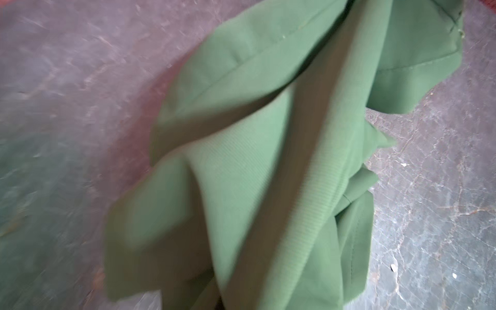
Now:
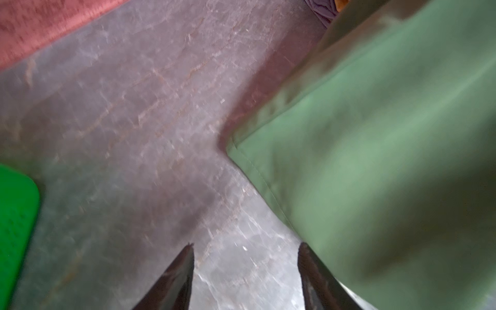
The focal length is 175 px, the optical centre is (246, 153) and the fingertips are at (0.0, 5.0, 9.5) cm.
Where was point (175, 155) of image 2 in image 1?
[122, 115]
